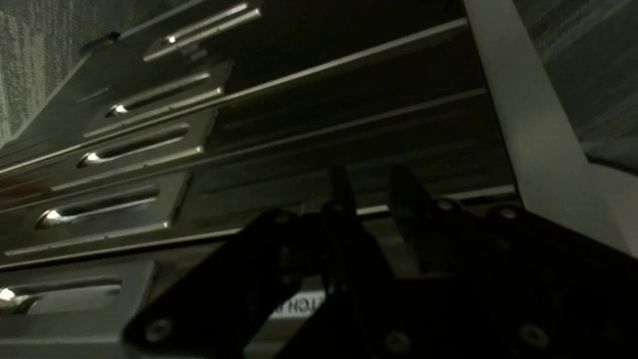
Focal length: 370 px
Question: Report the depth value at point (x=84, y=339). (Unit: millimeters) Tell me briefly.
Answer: Along the camera's viewing axis, point (x=84, y=339) is 232 millimetres out.

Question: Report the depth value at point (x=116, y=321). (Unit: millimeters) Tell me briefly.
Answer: Along the camera's viewing axis, point (x=116, y=321) is 230 millimetres out.

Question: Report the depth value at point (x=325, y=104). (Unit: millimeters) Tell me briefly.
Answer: Along the camera's viewing axis, point (x=325, y=104) is 281 millimetres out.

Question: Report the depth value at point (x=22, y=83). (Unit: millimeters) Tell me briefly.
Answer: Along the camera's viewing axis, point (x=22, y=83) is 1070 millimetres out.

